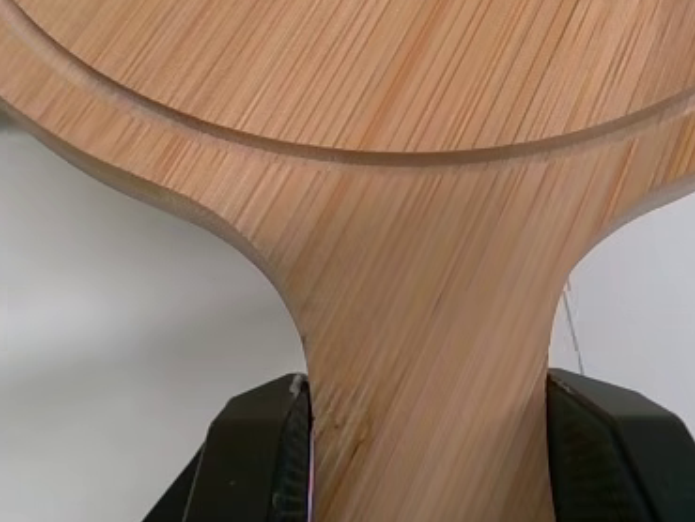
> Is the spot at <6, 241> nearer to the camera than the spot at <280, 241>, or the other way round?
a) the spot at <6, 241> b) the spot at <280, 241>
b) the spot at <280, 241>
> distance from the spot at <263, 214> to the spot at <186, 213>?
1.5cm.
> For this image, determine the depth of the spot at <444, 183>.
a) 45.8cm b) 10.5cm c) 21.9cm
b) 10.5cm
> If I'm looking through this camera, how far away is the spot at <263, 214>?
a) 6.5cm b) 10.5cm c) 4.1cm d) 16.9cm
b) 10.5cm
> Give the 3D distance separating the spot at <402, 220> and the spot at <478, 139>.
1.7cm.
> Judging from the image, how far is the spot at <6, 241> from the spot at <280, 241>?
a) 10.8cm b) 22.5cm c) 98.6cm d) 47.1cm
a) 10.8cm
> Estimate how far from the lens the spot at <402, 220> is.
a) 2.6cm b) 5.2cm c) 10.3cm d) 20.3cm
c) 10.3cm
